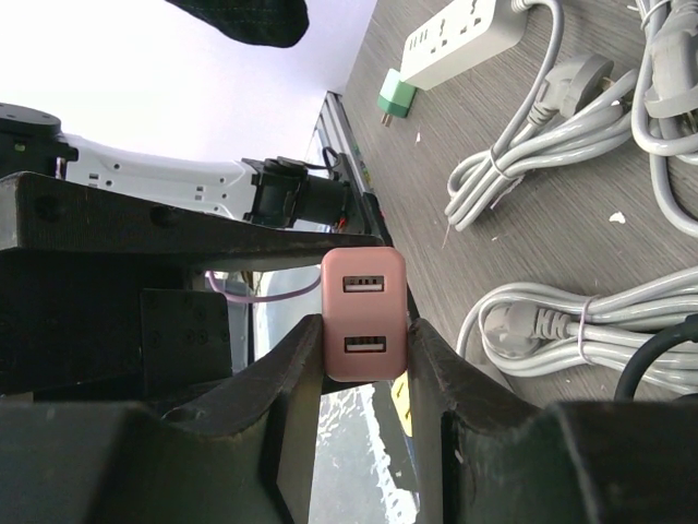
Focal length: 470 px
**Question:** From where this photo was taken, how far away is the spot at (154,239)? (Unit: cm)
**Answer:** The camera is 15.3 cm from the spot at (154,239).

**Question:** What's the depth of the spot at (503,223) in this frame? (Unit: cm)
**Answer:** Roughly 34.4 cm from the viewpoint.

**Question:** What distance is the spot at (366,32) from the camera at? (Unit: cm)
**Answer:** It's about 71.3 cm away.

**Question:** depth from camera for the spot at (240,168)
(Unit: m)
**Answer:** Looks like 0.557 m.

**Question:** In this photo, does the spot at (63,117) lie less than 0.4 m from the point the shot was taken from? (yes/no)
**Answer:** No

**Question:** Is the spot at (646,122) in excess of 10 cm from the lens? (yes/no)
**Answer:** Yes

